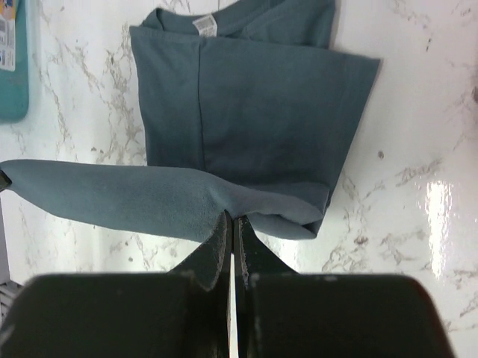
**Question:** will need to grip the label at (206,25), how wide is it
Give it in cm.
**Answer:** 2.4 centimetres

